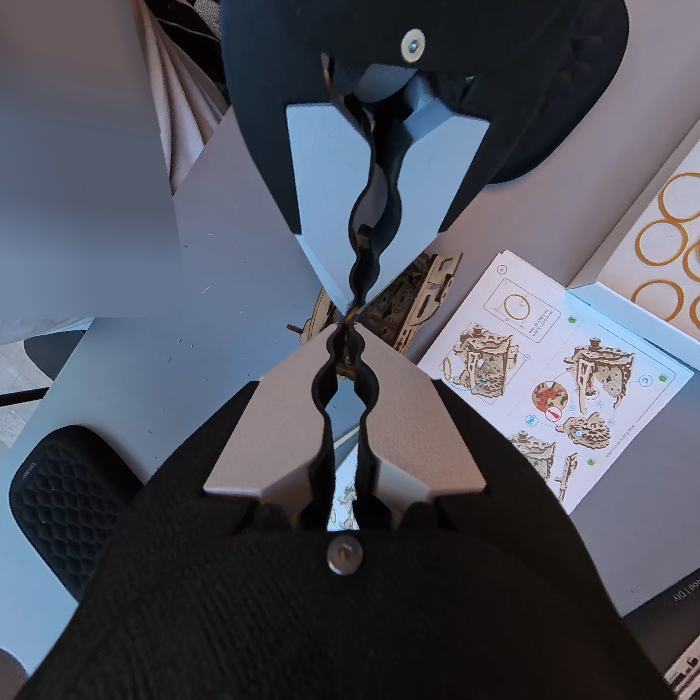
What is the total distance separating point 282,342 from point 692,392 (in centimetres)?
28.2

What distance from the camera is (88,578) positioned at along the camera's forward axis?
0.272 metres

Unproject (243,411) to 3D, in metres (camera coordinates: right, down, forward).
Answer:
(-0.030, 0.018, 0.084)

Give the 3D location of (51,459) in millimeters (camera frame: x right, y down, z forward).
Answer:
(-276, 102, 272)

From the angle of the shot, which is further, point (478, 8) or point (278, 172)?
point (278, 172)

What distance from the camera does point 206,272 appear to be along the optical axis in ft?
0.819

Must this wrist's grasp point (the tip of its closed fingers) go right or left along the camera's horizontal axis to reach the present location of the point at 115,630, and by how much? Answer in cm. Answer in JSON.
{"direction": "left", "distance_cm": 3.2}

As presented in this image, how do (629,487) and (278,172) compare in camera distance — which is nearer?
(278,172)

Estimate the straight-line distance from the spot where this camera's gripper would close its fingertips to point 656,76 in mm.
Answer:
247

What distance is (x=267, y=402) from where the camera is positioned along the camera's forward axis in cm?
8.7

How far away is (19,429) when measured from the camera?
1.258 m

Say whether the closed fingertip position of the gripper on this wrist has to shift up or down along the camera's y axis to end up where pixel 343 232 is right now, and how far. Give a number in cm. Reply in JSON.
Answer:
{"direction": "up", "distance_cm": 3.2}

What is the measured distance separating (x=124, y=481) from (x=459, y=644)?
32.6 cm

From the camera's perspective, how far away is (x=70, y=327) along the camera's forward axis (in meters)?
0.282

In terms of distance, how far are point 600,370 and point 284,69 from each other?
23.6 cm

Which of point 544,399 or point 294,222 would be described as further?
point 544,399

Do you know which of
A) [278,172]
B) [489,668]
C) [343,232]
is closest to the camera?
[489,668]

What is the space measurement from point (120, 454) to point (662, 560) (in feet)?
1.442

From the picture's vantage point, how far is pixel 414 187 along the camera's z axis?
10.4 centimetres

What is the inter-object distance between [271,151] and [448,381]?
176mm

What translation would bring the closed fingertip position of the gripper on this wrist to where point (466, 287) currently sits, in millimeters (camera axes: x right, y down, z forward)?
(86, -32, 58)

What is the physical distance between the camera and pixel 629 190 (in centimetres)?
18.8

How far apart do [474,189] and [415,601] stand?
12.1 centimetres

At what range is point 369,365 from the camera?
103 millimetres

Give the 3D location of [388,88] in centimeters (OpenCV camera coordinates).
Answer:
(1.3, -9.1, 10.2)

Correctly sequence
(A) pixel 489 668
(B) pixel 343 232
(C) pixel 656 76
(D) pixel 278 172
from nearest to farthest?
(A) pixel 489 668, (D) pixel 278 172, (B) pixel 343 232, (C) pixel 656 76

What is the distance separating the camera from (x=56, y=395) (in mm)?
288
